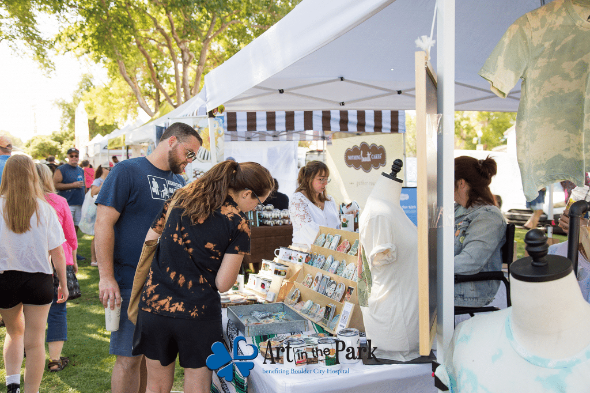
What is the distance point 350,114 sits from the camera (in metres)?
5.84

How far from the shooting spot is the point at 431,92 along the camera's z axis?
134 centimetres

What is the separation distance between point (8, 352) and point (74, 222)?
557cm

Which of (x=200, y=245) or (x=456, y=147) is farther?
(x=456, y=147)

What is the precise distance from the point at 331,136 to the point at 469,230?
7326 millimetres

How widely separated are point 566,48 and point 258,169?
1.33m

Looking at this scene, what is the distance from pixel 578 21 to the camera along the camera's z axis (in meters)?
1.52

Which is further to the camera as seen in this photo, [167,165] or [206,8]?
[206,8]

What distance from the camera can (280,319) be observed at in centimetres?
239

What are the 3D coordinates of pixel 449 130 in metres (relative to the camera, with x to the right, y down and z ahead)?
(0.50, -0.21, 1.36)

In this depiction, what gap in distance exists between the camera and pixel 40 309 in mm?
2732

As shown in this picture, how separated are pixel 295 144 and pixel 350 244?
7227 millimetres

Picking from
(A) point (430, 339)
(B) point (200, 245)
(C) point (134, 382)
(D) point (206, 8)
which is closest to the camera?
(A) point (430, 339)

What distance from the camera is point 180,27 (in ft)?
41.6

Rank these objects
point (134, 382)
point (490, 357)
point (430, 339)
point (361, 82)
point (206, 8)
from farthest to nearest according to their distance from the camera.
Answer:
point (206, 8) → point (361, 82) → point (134, 382) → point (430, 339) → point (490, 357)

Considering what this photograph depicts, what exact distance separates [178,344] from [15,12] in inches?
475

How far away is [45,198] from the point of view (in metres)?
2.90

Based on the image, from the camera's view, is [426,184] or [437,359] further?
[437,359]

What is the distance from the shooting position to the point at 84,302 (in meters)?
5.32

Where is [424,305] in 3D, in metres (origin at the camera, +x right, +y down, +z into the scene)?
(0.39, 0.33, 1.25)

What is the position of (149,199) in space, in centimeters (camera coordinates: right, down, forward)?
(-84, 2, 242)

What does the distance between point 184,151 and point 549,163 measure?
190 cm

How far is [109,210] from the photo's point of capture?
91.0 inches
